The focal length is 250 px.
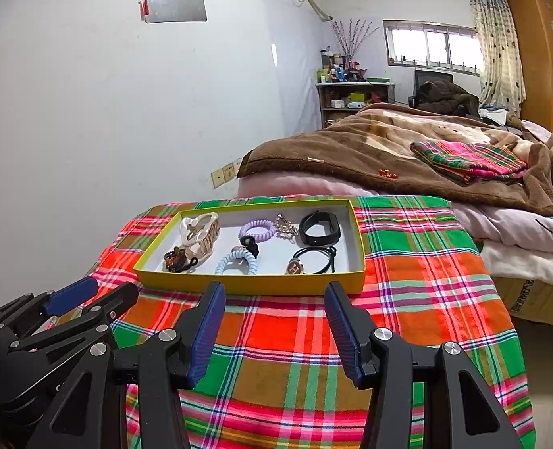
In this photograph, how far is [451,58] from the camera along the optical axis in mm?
1578

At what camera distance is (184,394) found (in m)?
0.16

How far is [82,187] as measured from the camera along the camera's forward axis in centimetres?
72.1

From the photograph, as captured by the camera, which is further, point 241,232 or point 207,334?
point 241,232

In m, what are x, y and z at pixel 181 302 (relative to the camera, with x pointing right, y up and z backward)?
(-0.111, -0.091, -0.262)

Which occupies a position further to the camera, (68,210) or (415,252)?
(68,210)

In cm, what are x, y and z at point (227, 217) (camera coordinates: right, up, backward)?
(-7.9, 1.1, -39.0)

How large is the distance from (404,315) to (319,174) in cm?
40.0

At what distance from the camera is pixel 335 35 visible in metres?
2.03

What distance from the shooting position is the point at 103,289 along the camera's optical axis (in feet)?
0.93

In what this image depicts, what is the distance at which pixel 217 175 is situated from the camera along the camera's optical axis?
134.0 centimetres

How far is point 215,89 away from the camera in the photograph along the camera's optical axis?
1.18 meters

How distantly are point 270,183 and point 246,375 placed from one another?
0.47m

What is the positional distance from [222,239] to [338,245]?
0.17m

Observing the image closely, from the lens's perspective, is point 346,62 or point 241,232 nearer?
point 241,232

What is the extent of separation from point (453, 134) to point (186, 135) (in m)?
1.26

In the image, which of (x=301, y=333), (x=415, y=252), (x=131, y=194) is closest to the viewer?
(x=301, y=333)

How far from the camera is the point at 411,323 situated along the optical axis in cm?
19.3

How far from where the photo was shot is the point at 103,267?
13.20 inches

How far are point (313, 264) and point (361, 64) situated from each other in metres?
2.69

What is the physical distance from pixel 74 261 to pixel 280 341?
3.195 ft

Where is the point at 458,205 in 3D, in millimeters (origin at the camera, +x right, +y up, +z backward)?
(400, 43, -427)

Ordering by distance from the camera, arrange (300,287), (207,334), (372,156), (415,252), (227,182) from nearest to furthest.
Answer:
(207,334)
(300,287)
(415,252)
(372,156)
(227,182)
